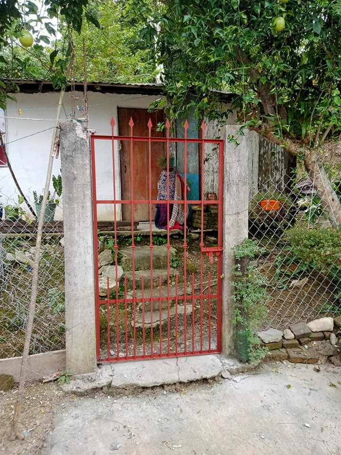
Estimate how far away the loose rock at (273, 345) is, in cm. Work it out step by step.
Endpoints: (264, 344), (281, 340)
Real size ≈ 18.2 cm
Apparent size = sqrt((281 - 264)^2 + (344 - 340)^2) = 17 px
Focal length ≈ 290 px
Depth = focal length * real size / apparent size = 290 * 18.2 / 17 = 310.5 cm
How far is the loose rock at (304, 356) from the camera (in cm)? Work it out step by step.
Endpoints: (287, 357), (318, 357)
Real size ≈ 30.9 cm
Apparent size = 318 - 287 = 31 px
Depth = focal length * real size / apparent size = 290 * 30.9 / 31 = 289.1 cm
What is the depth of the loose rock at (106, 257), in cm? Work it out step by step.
Endpoints: (110, 249), (99, 268)
Real size ≈ 33.4 cm
Apparent size = sqrt((110 - 99)^2 + (268 - 249)^2) = 22 px
Depth = focal length * real size / apparent size = 290 * 33.4 / 22 = 440.3 cm
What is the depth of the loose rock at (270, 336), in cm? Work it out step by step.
Endpoints: (258, 336), (282, 333)
Real size ≈ 25.0 cm
Apparent size = sqrt((282 - 258)^2 + (336 - 333)^2) = 24 px
Depth = focal length * real size / apparent size = 290 * 25.0 / 24 = 302.1 cm
